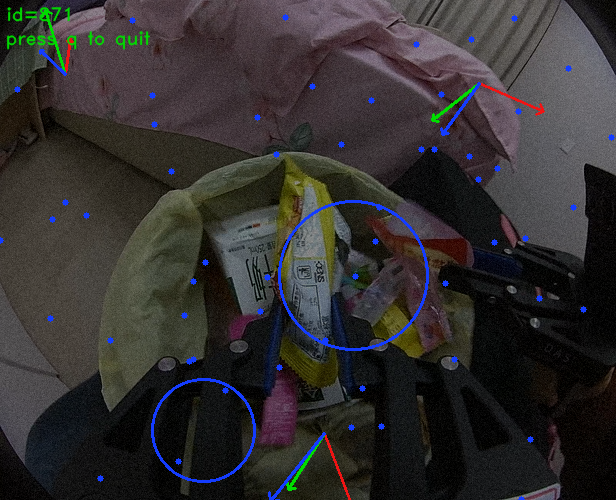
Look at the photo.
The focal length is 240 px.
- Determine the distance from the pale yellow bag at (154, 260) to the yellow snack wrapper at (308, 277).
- Around 7.6 centimetres, point to point.
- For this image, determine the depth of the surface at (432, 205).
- Approximately 26.2 centimetres.
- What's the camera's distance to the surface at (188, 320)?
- It's roughly 10.2 centimetres from the lens.
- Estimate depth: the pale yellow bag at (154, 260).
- Somewhere near 9.6 centimetres.
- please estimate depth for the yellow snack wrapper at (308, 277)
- The depth is 11.5 centimetres.
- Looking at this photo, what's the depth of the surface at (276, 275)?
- I'd say 11.7 centimetres.
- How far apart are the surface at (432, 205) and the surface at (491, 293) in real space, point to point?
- That's roughly 18.5 centimetres.
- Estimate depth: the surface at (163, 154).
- The surface at (163, 154) sits about 55.5 centimetres away.
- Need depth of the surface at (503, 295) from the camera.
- It's roughly 9.8 centimetres from the lens.
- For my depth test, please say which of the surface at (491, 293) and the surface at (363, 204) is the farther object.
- the surface at (363, 204)
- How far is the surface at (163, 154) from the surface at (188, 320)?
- ~64.5 centimetres
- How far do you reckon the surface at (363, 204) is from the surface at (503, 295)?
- About 13.7 centimetres, straight-line.
